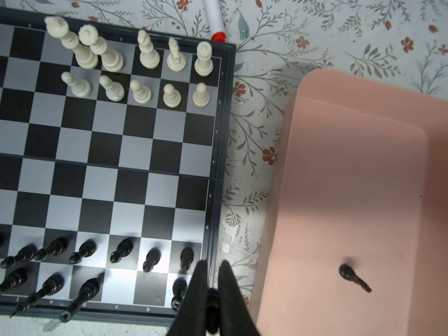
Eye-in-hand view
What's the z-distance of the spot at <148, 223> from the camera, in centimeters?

16.7 centimeters

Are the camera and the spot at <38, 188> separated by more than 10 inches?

no

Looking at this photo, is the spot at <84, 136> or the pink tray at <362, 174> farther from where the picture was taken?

the pink tray at <362, 174>

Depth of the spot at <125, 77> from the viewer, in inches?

6.7 inches

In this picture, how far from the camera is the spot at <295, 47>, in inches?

8.4 inches

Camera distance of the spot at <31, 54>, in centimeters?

16.0 centimeters

